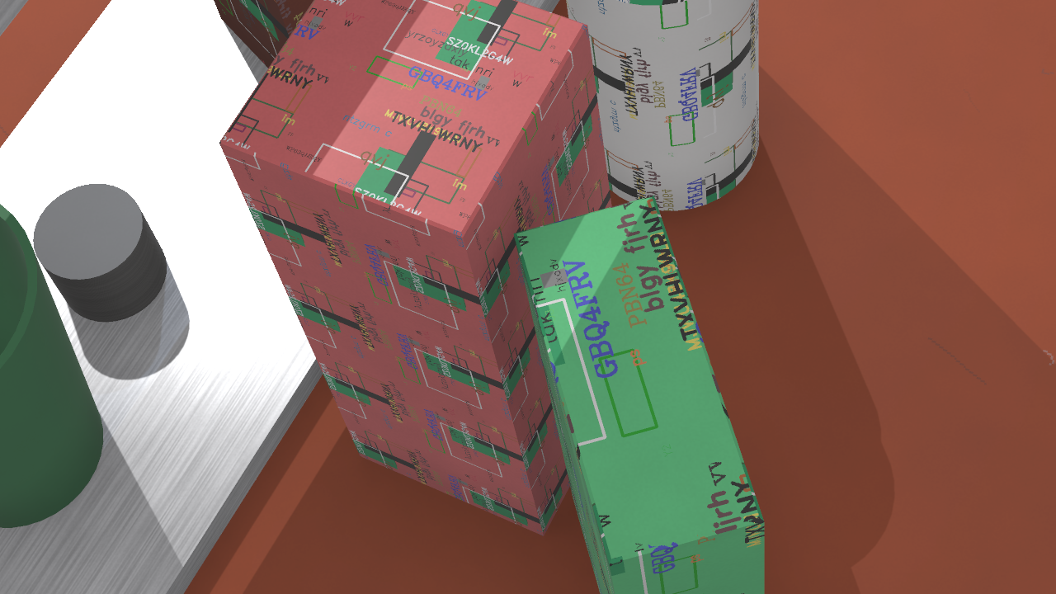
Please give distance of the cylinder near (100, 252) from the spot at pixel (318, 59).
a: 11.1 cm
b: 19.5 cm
b
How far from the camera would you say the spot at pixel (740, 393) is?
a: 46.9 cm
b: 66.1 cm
b
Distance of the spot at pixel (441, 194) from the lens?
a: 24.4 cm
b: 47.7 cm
b
